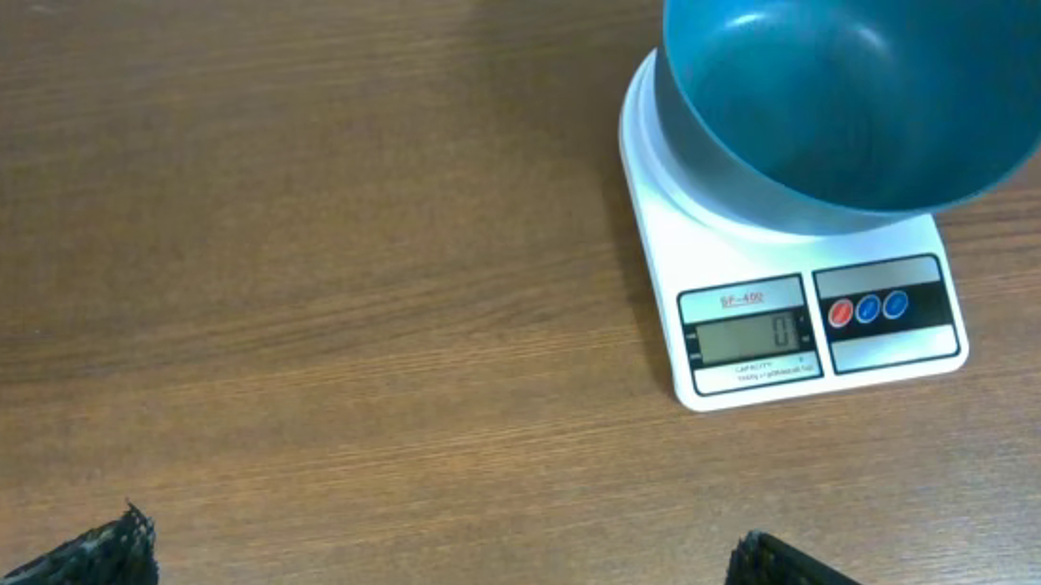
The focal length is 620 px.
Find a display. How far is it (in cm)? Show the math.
Location: (760, 335)
Edge pixels: (700, 345), (796, 330)
Span in the image = √((796 - 700)² + (345 - 330)²) = 97 px
Physical span ≈ 5.1 cm
Distance from the camera = focal length × physical span / span in the image = 620 × 5.1 / 97 = 32.6 cm
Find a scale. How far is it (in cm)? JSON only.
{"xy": [802, 314], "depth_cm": 31.9}
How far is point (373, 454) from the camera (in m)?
0.33
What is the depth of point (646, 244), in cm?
33.4
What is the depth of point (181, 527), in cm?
31.9
